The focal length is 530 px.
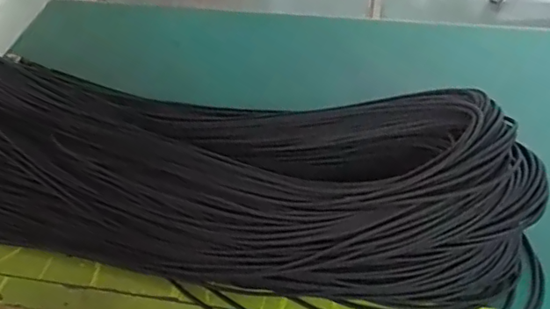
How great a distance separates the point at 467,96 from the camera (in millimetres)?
531

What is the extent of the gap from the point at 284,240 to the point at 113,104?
33.8 cm

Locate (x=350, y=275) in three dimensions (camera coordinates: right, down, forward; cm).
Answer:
(7.1, 11.3, 48.9)

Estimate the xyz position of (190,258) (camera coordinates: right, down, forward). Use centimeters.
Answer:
(-8.9, 11.0, 55.2)

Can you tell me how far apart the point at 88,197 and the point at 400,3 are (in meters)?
2.351

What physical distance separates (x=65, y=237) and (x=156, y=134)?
0.525 feet

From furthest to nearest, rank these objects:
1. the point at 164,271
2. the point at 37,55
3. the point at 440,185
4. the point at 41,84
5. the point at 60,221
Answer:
the point at 37,55 > the point at 41,84 > the point at 60,221 > the point at 164,271 > the point at 440,185

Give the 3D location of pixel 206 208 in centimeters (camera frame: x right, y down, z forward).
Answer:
(-7.1, 5.7, 55.2)

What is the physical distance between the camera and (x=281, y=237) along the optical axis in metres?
0.504

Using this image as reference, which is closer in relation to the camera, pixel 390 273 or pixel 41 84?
pixel 390 273

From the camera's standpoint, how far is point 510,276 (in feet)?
1.735

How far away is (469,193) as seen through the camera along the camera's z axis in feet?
1.500

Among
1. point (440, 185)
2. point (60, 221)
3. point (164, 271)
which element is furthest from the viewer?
point (60, 221)

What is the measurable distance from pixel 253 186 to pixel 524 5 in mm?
2054

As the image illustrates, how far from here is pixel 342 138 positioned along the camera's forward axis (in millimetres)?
568

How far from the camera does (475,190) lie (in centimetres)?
45.7

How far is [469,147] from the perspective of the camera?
0.466m

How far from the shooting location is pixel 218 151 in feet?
2.002

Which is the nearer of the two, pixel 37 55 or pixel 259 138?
pixel 259 138

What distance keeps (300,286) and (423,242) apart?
0.125 metres

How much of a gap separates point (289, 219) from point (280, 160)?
9.6 cm

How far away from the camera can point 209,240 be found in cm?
54.1
